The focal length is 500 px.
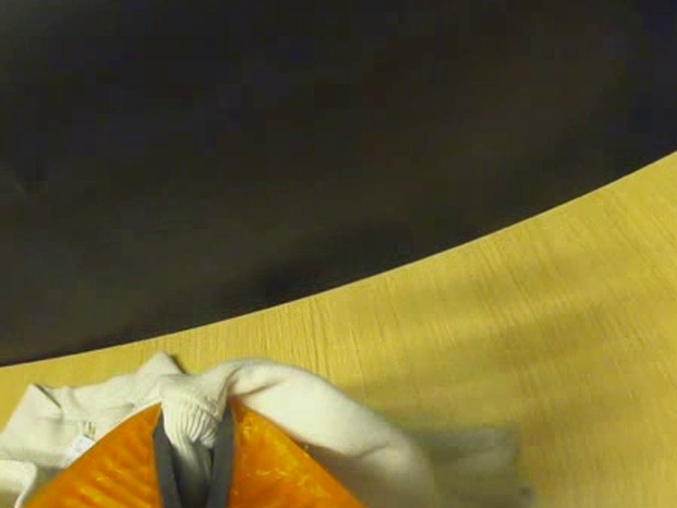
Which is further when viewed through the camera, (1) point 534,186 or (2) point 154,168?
(1) point 534,186

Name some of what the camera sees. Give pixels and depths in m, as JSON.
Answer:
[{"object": "garment", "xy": [344, 434], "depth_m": 0.133}]

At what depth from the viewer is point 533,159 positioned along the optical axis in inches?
11.54

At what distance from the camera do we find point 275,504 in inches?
3.64

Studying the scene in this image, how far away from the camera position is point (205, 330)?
367 millimetres

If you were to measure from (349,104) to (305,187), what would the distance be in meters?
0.06

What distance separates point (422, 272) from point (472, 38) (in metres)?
0.18

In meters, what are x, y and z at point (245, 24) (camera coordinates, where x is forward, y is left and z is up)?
(0.193, 0.037, 0.116)

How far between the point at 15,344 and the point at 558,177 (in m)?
0.48

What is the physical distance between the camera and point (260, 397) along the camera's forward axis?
0.443 ft

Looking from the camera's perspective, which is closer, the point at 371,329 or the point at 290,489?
the point at 290,489

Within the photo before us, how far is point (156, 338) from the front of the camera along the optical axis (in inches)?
14.77

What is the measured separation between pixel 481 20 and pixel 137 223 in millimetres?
238

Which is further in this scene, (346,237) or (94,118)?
(346,237)

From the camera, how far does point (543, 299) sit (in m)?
0.30

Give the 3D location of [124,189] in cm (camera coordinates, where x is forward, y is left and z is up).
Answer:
(25.3, 12.1, 4.1)

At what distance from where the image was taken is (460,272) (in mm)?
336

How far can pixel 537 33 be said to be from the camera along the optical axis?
0.22m
